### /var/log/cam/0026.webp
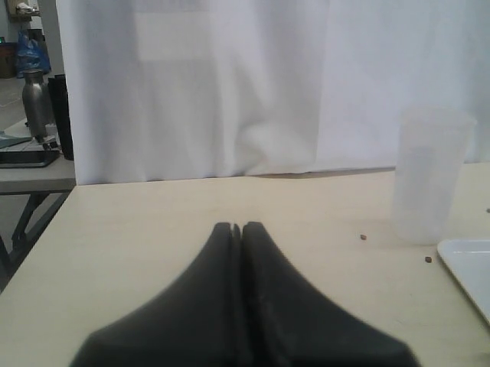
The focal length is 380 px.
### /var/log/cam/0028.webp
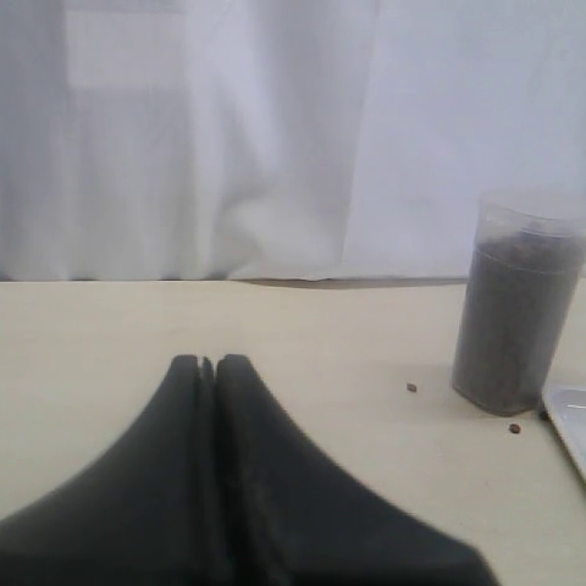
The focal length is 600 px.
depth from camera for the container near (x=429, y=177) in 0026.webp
Its depth is about 46.5 centimeters.
